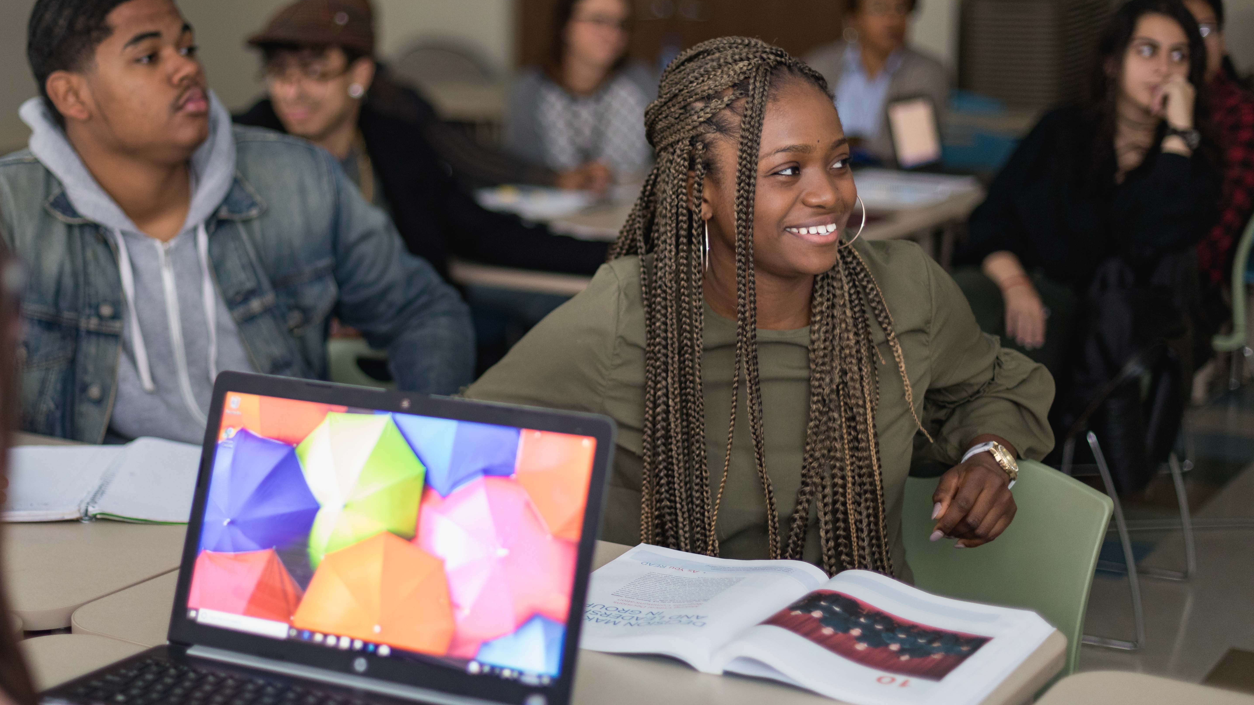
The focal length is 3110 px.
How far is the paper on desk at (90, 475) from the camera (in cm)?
325.5
